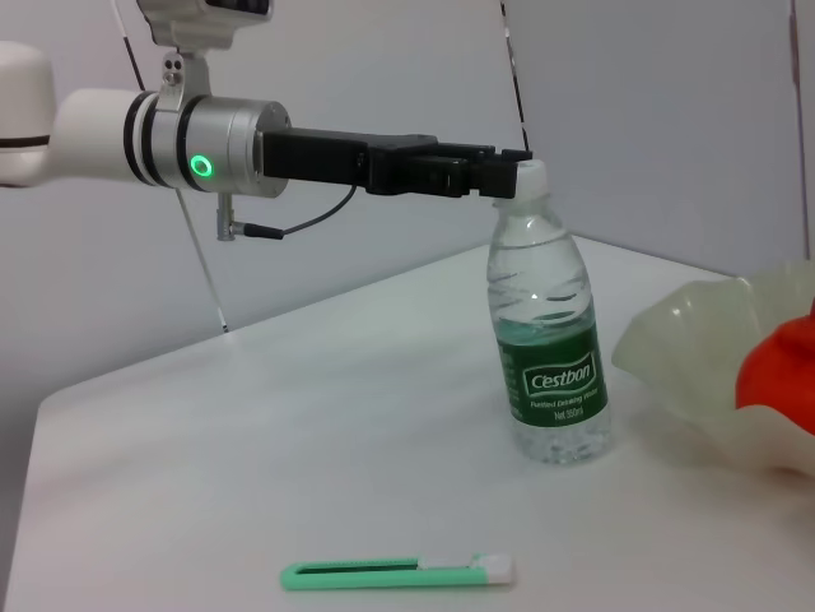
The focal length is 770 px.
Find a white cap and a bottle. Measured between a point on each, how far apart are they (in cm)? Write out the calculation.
White cap: pixel (532, 181), depth ≈ 41.8 cm
Bottle: pixel (541, 306), depth ≈ 43.3 cm
Difference across the image ≈ 6.8 cm
Depth difference = 43.3 − 41.8 = 1.5 cm
Total distance = √(difference across the image² + depth difference²) = √(6.8² + 1.5²) = 7.0 cm
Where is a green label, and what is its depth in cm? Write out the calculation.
Pixel: (555, 385)
Edge pixels: (507, 387), (601, 371)
Size in pixels = √((601 − 507)² + (387 − 371)²) = 95 px
Real size ≈ 5.6 cm
Depth = focal length × real size / size in pixels = 770 × 5.6 / 95 = 45.4 cm
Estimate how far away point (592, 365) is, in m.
0.45
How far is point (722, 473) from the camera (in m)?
0.43
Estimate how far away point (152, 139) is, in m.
0.46
